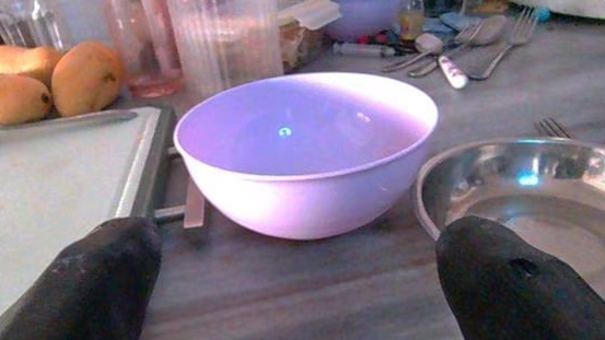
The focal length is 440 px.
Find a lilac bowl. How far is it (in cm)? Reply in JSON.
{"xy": [304, 150], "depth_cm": 28.8}
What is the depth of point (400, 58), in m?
0.496
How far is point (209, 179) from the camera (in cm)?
20.2
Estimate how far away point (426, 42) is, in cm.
50.6
